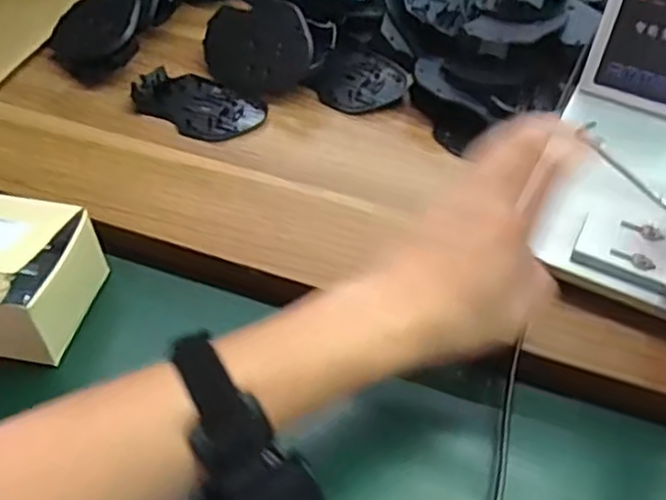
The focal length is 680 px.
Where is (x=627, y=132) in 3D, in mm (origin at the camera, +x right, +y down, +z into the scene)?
(239, -95, 552)

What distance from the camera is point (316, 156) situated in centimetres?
55.9

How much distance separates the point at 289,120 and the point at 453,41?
6.35 inches

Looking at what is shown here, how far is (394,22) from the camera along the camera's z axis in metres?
0.624

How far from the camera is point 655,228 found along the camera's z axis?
456 mm

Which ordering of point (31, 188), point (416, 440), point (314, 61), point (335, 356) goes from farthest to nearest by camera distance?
point (314, 61), point (31, 188), point (416, 440), point (335, 356)

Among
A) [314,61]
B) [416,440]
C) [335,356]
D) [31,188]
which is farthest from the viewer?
[314,61]

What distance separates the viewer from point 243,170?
546 millimetres

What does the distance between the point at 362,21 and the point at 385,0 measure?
0.093 feet

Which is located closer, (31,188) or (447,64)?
(31,188)

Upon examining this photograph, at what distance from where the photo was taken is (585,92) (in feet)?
1.918

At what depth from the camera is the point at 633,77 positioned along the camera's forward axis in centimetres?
55.1

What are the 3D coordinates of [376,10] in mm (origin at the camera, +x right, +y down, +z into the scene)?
(40, -221, 631)

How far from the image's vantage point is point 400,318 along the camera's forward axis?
0.351 meters

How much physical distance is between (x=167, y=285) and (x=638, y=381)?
359 millimetres

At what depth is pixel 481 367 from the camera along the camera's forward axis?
0.449m

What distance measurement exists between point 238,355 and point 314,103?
329mm

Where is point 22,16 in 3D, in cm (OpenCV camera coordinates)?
(-33.7, -25.3, 74.0)

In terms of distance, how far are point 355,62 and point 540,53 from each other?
163 millimetres

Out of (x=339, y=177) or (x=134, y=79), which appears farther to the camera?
(x=134, y=79)

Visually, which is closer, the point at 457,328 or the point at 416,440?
the point at 457,328

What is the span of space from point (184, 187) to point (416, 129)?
0.662 feet

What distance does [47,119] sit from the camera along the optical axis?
0.551m
